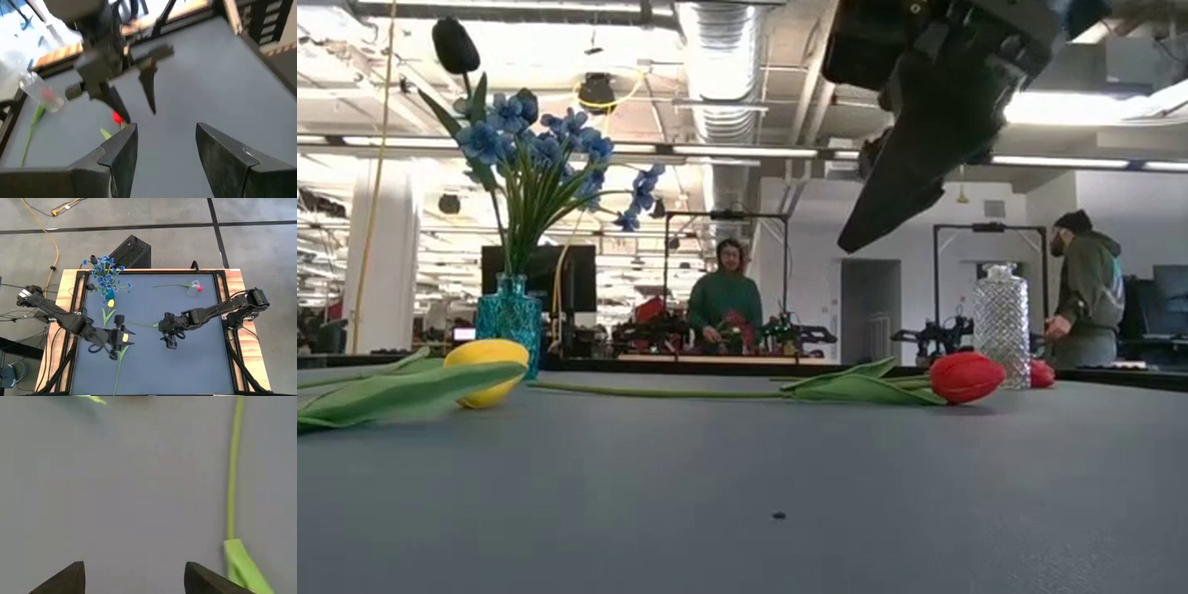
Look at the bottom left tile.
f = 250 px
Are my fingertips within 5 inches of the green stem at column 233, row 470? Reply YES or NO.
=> NO
